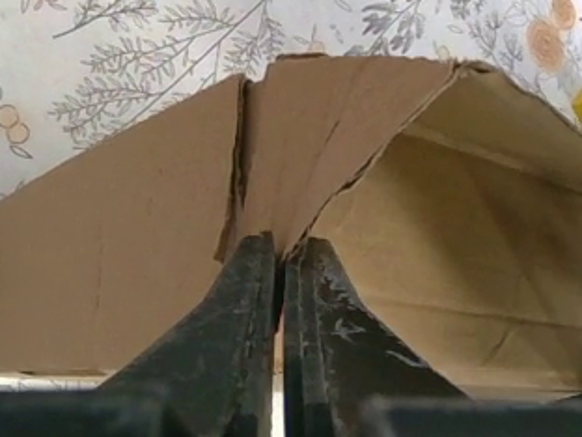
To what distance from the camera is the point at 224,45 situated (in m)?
0.38

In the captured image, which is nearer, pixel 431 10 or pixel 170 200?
pixel 170 200

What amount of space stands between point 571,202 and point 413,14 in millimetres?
291

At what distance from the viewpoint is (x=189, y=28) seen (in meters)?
0.37

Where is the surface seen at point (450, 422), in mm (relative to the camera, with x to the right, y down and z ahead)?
(6, 8, 33)

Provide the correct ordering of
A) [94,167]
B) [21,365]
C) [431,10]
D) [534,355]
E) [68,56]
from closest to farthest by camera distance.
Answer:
[534,355]
[94,167]
[21,365]
[68,56]
[431,10]

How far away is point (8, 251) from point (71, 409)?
0.25 metres

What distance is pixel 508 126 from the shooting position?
0.18 m

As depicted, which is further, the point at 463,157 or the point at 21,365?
the point at 21,365

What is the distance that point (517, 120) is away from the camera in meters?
0.18

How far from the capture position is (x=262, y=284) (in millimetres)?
113

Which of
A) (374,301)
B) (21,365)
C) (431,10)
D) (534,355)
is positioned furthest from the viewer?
(431,10)

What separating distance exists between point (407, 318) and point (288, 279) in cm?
6.1

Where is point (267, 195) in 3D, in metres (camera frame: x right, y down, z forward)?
(-0.004, -0.004, 0.147)

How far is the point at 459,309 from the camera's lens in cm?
18.1

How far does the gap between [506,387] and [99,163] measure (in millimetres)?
117

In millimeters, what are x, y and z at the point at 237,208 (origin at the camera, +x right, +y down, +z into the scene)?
(-10, -2, 156)

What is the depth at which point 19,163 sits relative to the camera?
0.32m

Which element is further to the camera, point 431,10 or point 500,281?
point 431,10

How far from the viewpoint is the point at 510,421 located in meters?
0.03

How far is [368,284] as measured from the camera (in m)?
0.17

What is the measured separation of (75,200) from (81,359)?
0.04 metres

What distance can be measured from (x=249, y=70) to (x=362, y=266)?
23.7cm
